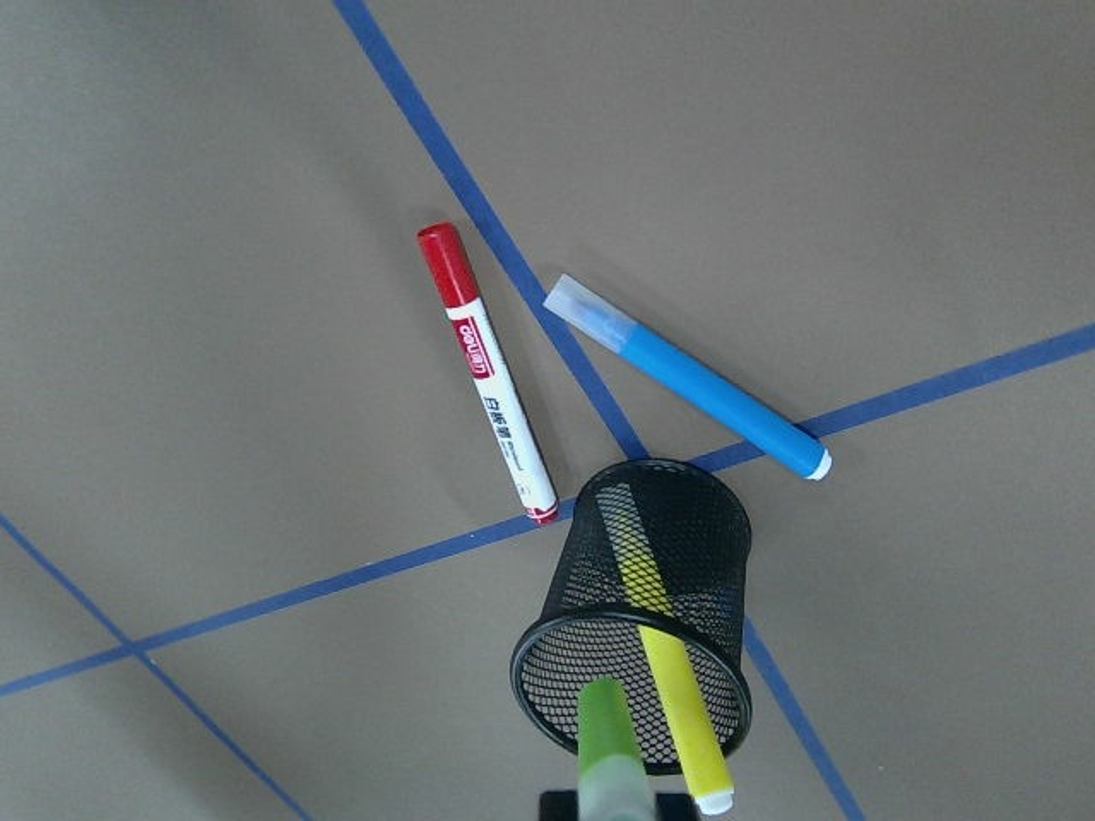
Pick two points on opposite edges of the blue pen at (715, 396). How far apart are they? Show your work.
Physical size ≈ 13.2 cm
Edge pixels: (553, 289), (828, 470)
Apparent size = √((828 - 553)² + (470 - 289)²) = 329 px
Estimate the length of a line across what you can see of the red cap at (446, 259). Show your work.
Physical size ≈ 3.2 cm
Edge pixels: (434, 226), (463, 303)
Apparent size = √((463 - 434)² + (303 - 226)²) = 82 px
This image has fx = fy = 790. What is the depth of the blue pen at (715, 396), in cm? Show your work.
Depth = focal length × physical size / apparent size = 790 × 13.2 / 329 = 31.7 cm
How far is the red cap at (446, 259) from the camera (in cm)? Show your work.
Depth = focal length × physical size / apparent size = 790 × 3.2 / 82 = 30.8 cm
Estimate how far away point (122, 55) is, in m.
0.308
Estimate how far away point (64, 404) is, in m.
0.424
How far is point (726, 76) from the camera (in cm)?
26.1
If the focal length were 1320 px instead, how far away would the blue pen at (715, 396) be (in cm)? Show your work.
Depth = focal length × physical size / apparent size = 1320 × 13.2 / 329 = 53.0 cm
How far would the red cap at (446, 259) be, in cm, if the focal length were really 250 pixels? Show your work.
Depth = focal length × physical size / apparent size = 250 × 3.2 / 82 = 9.8 cm
